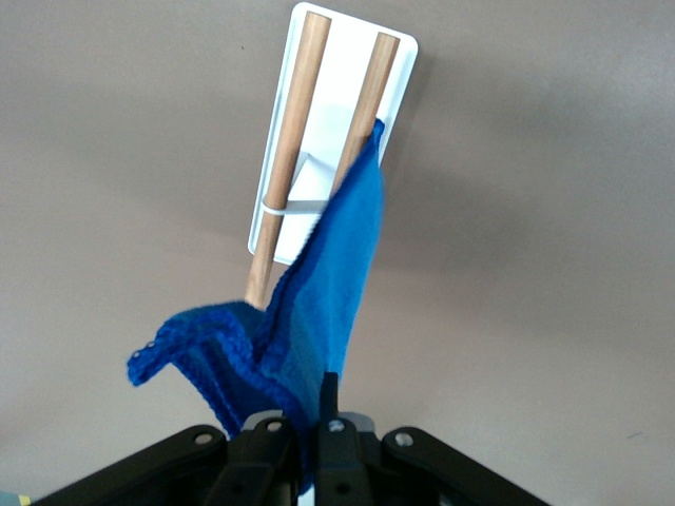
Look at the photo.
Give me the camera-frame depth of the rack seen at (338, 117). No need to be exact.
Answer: 37 cm.
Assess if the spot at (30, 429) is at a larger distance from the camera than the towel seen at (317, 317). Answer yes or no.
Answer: Yes.
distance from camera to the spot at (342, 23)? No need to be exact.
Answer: 33 cm.
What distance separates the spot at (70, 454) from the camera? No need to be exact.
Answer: 65 cm.
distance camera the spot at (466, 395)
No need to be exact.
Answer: 53 cm.
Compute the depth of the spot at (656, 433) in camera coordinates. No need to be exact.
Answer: 54 cm.
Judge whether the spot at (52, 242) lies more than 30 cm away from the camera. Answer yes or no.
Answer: Yes.
